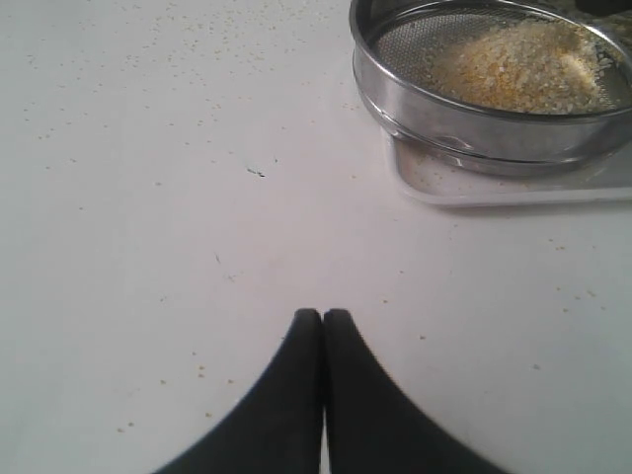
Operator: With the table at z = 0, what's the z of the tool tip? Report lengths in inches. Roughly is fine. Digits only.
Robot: 4
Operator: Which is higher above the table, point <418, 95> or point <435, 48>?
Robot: point <418, 95>
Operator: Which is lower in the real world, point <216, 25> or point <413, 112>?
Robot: point <216, 25>
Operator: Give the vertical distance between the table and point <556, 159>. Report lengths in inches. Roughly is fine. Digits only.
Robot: 1
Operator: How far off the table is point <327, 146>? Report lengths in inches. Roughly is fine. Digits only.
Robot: 0
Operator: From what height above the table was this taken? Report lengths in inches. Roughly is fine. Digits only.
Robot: 9
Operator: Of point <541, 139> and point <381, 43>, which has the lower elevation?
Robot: point <381, 43>
